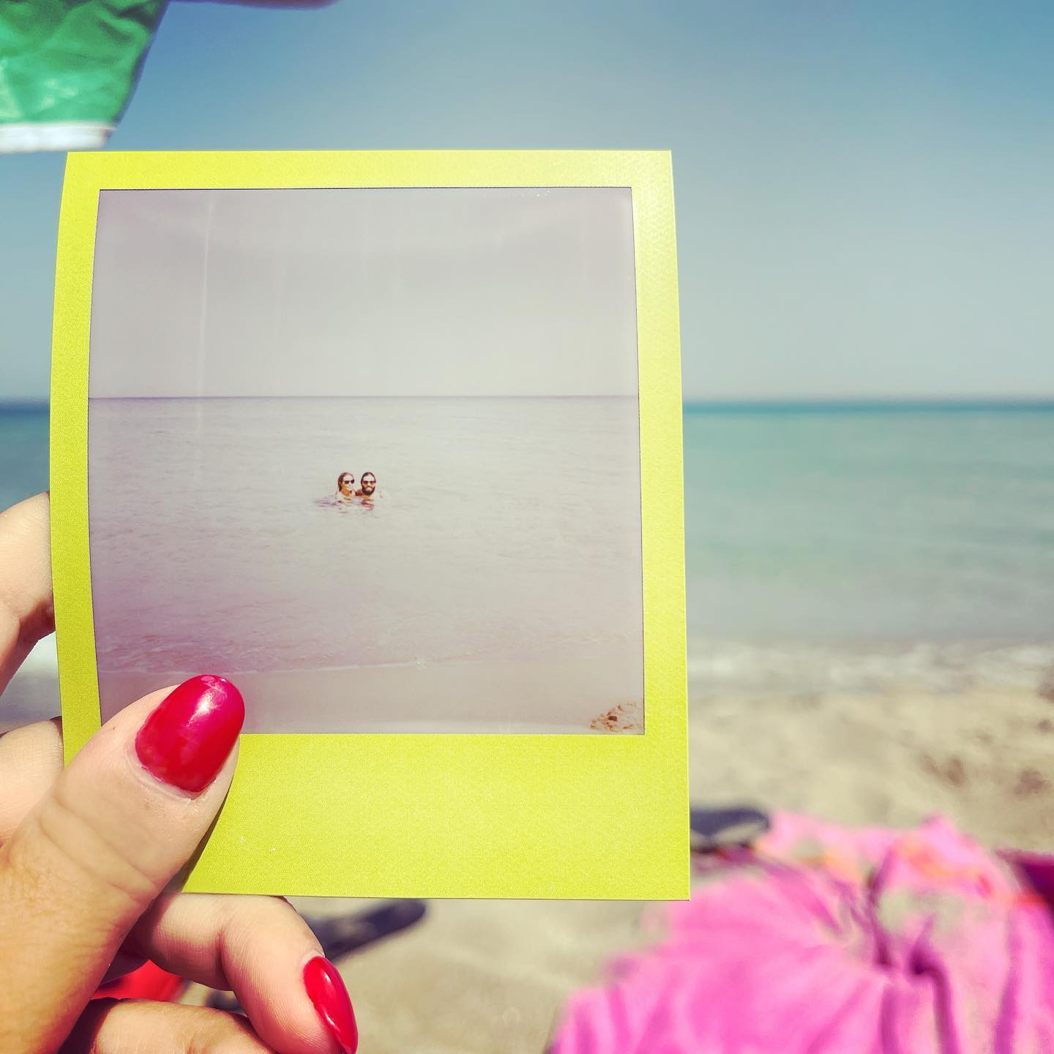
Can the hand, opened 19 cm, get around the polaroid photo at 383,505?
[A] No [B] Yes
Answer: B
width of the yellow polaroid frame at 419,778?
[A] 19.4 cm [B] 9.2 cm [C] 41.1 cm [D] 4.3 cm
Answer: B
How far into the scene is the polaroid photo at 383,505, counting from the camera?
[A] 22.5 cm [B] 13.4 cm [C] 62.8 cm [D] 37.6 cm
Answer: B
